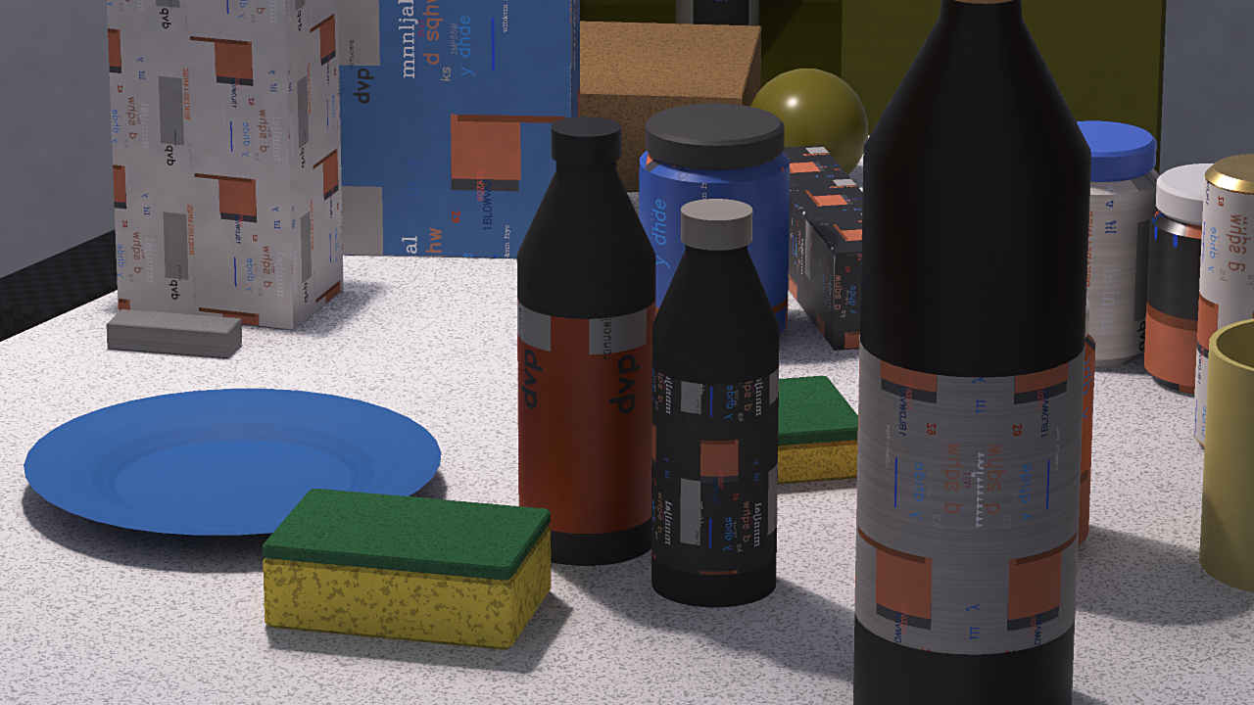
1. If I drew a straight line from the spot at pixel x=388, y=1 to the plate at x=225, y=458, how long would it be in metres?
I get 0.34 m.
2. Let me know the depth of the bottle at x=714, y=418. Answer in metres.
Roughly 1.93 m.
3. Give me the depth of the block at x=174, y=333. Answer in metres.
2.25 m.
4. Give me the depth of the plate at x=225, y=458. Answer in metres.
Approximately 2.11 m.
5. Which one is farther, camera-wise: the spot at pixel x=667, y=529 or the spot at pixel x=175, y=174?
The spot at pixel x=175, y=174 is the farther one.
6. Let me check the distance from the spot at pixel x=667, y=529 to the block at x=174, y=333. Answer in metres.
I'd say 0.39 m.
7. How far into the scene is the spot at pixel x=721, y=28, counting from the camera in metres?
About 2.62 m from the camera.
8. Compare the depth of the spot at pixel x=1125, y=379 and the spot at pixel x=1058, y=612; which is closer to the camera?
the spot at pixel x=1058, y=612
